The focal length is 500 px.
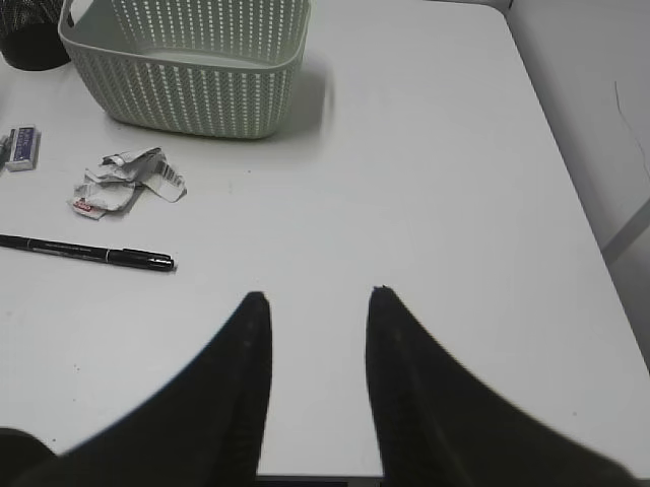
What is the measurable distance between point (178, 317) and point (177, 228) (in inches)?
3.12

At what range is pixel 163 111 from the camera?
43.8 cm

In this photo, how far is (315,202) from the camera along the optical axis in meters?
0.43

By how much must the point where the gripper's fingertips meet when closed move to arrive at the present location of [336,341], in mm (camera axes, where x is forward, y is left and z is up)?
(231, -8, -57)

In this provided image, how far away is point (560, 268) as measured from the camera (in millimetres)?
404

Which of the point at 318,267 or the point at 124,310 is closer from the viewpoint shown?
the point at 124,310

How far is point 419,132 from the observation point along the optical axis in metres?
0.49

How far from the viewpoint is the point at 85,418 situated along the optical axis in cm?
31.1

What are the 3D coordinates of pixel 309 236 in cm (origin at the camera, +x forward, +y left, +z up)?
(40.5, 1.5, -1.0)

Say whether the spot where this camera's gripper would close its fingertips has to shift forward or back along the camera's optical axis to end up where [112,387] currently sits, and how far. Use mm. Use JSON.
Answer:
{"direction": "forward", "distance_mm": 202}

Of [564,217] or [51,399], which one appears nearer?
[51,399]

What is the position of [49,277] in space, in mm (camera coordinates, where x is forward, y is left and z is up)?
(368, 204, -39)

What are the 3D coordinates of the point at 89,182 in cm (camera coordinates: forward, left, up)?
(42.3, 20.0, 3.6)

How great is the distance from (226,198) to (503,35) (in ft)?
1.33

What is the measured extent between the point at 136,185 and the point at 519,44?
0.49 metres

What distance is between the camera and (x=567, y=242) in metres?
0.42

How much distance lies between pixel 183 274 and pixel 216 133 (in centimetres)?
14.6

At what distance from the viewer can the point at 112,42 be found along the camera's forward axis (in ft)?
1.60

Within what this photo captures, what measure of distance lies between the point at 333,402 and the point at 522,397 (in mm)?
128

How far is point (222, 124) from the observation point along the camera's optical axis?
446 mm

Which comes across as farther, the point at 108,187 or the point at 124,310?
the point at 108,187

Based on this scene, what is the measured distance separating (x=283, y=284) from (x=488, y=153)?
0.24 metres

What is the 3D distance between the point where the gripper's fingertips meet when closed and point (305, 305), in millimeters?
249

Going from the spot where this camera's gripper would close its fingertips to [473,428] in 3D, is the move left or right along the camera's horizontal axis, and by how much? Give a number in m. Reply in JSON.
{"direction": "right", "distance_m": 0.021}

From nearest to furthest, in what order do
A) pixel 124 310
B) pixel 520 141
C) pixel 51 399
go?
1. pixel 51 399
2. pixel 124 310
3. pixel 520 141

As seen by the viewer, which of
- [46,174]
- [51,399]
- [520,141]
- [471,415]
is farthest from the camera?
[520,141]

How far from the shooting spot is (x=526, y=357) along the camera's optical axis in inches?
13.97
